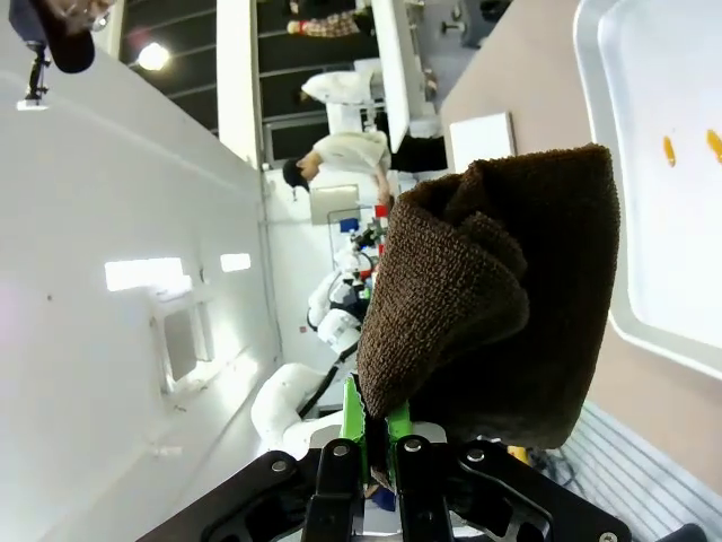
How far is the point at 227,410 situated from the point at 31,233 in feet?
8.989

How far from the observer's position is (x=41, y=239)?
1.580 m

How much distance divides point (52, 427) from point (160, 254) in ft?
5.593

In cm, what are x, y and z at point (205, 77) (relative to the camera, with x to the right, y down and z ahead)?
(-243.4, -316.5, 562.8)

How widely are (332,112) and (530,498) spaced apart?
5.190 m

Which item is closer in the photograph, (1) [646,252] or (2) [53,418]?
(1) [646,252]

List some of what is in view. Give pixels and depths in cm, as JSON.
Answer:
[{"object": "dark brown cloth", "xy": [498, 295], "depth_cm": 10.9}]

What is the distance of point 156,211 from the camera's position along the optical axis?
2.881 metres

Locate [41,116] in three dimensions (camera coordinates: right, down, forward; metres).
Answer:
(-1.647, -0.836, 1.540)

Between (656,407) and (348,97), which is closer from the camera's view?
(656,407)

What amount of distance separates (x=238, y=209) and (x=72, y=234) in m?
3.271

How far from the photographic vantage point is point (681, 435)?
11.26 inches

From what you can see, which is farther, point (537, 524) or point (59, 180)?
point (59, 180)

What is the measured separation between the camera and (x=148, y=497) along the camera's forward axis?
2130 millimetres

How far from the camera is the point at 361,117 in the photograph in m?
4.817

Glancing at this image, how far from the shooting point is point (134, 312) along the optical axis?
2.449 m

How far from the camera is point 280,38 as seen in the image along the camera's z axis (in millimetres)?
5794

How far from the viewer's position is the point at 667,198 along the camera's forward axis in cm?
29.9
